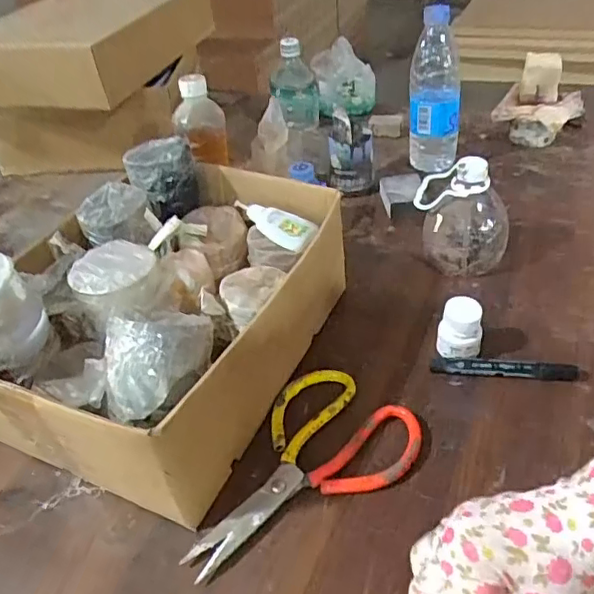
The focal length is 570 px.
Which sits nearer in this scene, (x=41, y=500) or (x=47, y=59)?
(x=41, y=500)

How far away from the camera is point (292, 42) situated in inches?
33.62

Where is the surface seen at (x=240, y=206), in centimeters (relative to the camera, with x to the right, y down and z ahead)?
(-5.7, -9.2, 57.5)

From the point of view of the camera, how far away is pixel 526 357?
0.53m

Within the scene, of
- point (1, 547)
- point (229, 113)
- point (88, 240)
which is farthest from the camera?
point (229, 113)

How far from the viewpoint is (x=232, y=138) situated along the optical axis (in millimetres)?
1037

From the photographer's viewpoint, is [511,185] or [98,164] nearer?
[511,185]

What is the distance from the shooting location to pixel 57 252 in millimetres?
532

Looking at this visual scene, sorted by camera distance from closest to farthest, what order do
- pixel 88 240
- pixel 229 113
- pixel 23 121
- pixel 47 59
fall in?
1. pixel 88 240
2. pixel 47 59
3. pixel 23 121
4. pixel 229 113

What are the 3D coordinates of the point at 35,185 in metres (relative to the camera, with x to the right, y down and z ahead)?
(-0.388, -0.166, 0.839)

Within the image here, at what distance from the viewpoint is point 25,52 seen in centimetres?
71.6

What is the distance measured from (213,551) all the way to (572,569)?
240mm

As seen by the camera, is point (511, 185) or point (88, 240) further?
point (511, 185)

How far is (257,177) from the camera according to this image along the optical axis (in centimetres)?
57.9

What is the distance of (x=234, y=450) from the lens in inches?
18.21

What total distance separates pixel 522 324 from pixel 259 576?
34.6 cm

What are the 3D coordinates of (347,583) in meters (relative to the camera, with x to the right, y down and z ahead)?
(0.035, 0.199, 0.392)

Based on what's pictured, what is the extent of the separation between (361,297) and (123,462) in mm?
320

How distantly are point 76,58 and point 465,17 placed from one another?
3.836 ft

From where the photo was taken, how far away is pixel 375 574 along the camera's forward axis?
0.39 meters

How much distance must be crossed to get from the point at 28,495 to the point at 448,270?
18.24 inches

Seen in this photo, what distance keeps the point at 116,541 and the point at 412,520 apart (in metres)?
0.23

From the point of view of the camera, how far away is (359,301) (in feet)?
2.02
